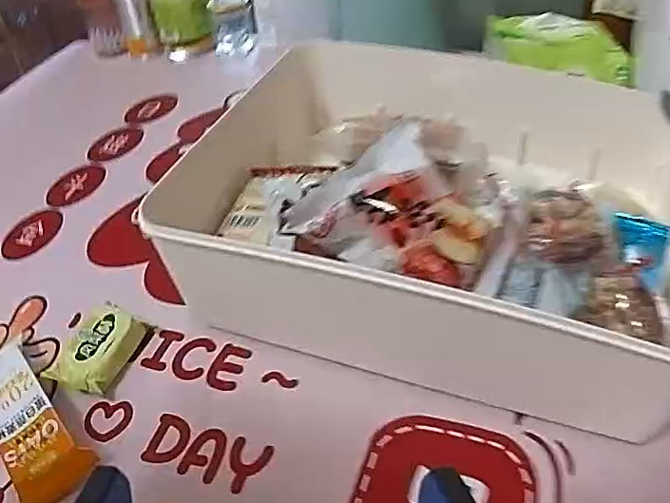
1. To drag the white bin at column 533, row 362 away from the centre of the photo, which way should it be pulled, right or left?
right
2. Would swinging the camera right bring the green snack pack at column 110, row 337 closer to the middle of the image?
no
